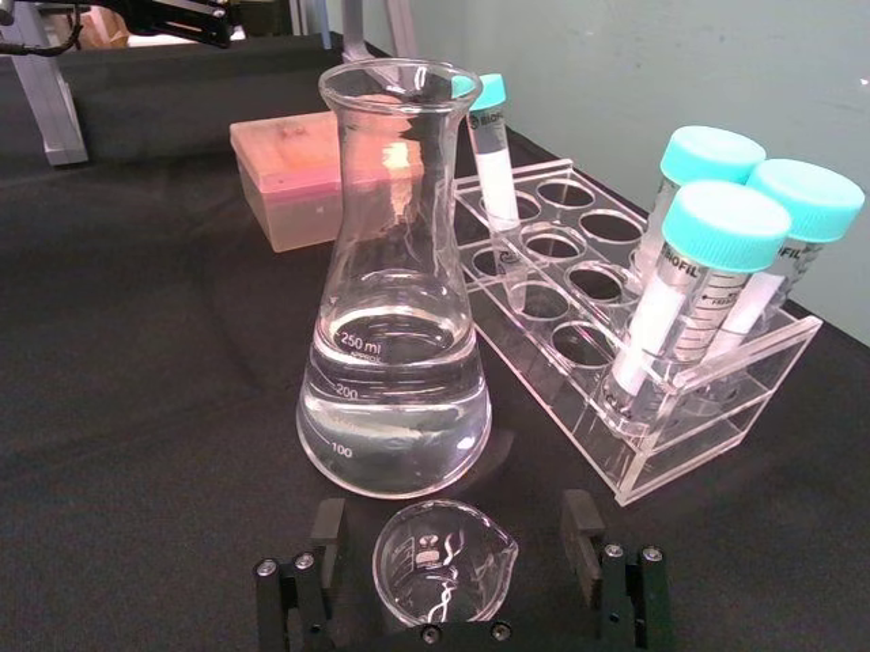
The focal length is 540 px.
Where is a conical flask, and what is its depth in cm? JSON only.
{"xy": [393, 408], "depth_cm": 19.2}
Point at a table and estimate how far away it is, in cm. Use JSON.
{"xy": [165, 340], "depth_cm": 27.9}
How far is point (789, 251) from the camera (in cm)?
17.7
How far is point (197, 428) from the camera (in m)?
0.239
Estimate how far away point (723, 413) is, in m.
0.215
